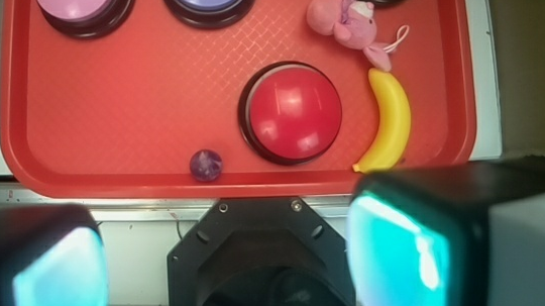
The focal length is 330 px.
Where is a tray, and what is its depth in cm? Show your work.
Location: (107, 117)
Edges: (3, 32), (466, 25)
Size in pixels = √((466 - 3)² + (32 - 25)²) = 463 px
Real size ≈ 41.3 cm
Distance from the camera = focal length × real size / size in pixels = 330 × 41.3 / 463 = 29.4 cm
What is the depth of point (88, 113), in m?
0.29
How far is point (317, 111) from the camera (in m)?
0.26
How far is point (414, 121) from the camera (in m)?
0.30
